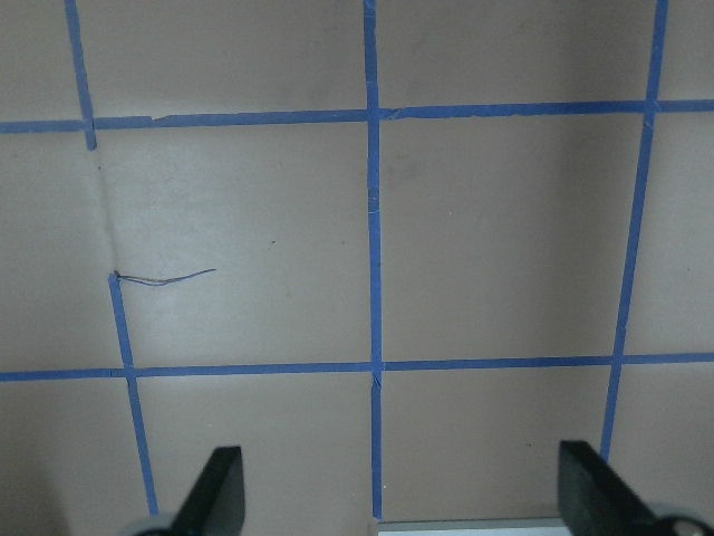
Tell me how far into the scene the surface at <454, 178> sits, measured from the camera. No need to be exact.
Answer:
0.46 m.
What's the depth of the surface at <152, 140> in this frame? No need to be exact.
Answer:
0.45 m.
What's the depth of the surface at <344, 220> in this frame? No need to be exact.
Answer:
0.47 m.
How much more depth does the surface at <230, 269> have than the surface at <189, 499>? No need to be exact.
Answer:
0.37 m.
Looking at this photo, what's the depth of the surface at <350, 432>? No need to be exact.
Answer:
0.54 m.
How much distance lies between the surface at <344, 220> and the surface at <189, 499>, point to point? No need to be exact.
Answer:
0.37 m.
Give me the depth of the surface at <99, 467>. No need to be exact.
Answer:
0.55 m.
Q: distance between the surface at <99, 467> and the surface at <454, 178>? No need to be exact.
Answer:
0.48 m.
